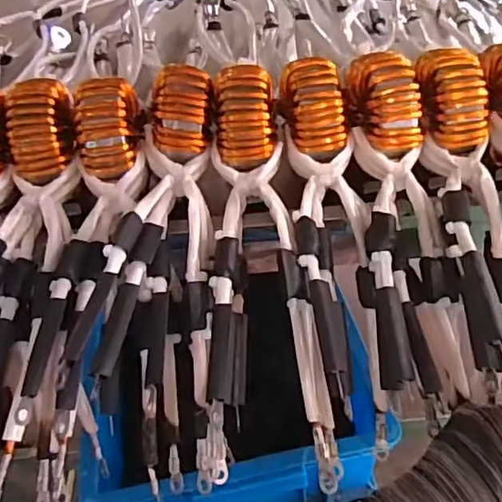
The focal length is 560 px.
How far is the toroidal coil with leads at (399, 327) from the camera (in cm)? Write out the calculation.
Edge pixels: (384, 50), (430, 433)
True size ≈ 26.2 cm
Size in the image = √((430 - 384)² + (433 - 50)²) = 386 px
Distance from the camera = focal length × true size / size in the image = 560 × 26.2 / 386 = 38.0 cm
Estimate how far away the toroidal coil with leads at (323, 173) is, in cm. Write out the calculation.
Edge pixels: (312, 57), (350, 420)
True size ≈ 24.9 cm
Size in the image = √((350 - 312)² + (420 - 57)²) = 365 px
Distance from the camera = focal length × true size / size in the image = 560 × 24.9 / 365 = 38.2 cm
